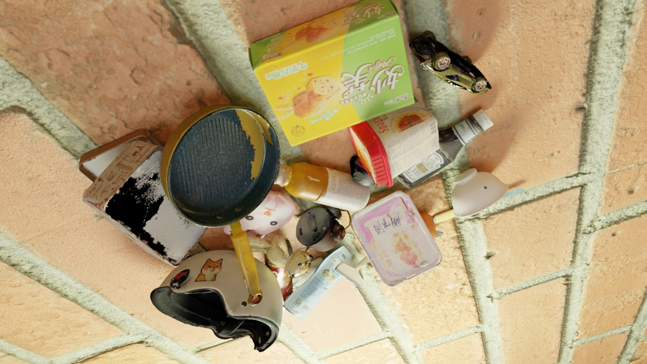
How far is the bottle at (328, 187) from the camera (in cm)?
85.0
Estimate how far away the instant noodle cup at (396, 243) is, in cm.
95.8
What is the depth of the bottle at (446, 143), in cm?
85.3
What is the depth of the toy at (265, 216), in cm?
90.2
